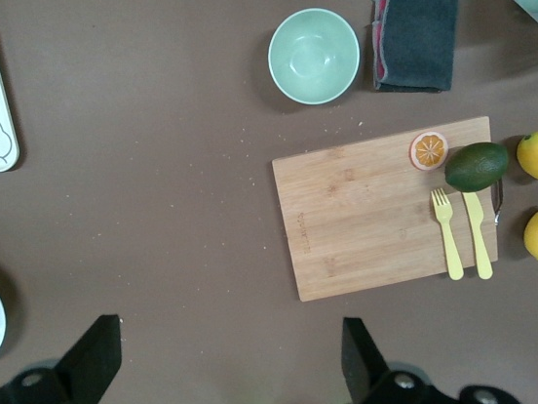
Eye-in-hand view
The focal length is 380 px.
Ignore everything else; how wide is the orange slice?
Approximately 0.057 meters
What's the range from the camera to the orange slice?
Approximately 0.557 meters
